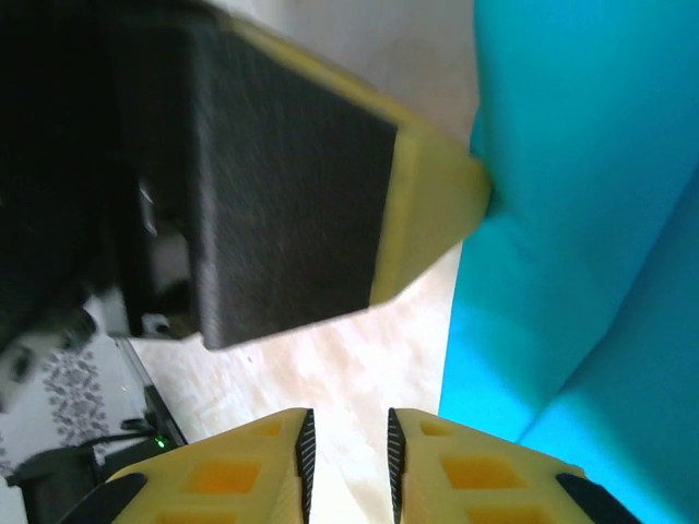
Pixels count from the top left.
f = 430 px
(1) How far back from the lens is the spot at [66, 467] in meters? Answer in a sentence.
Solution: The camera sees the spot at [66, 467] at a depth of 0.374 m.
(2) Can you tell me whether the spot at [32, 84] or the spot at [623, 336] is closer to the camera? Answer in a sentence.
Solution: Checking the spot at [32, 84] against the spot at [623, 336], the one with less depth is the spot at [32, 84].
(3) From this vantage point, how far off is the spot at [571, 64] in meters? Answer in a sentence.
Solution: The spot at [571, 64] appears at a camera distance of 0.083 m.
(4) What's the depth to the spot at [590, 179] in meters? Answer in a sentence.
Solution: The spot at [590, 179] lies at roughly 0.084 m from the camera.
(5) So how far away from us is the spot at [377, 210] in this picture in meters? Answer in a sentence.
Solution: The estimated depth of the spot at [377, 210] from the camera is 0.075 m.
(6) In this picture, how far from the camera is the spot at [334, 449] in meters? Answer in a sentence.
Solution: The distance from the camera to the spot at [334, 449] is 0.187 m.
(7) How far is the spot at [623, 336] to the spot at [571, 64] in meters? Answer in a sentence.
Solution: From the spot at [623, 336] to the spot at [571, 64] it is 0.054 m.
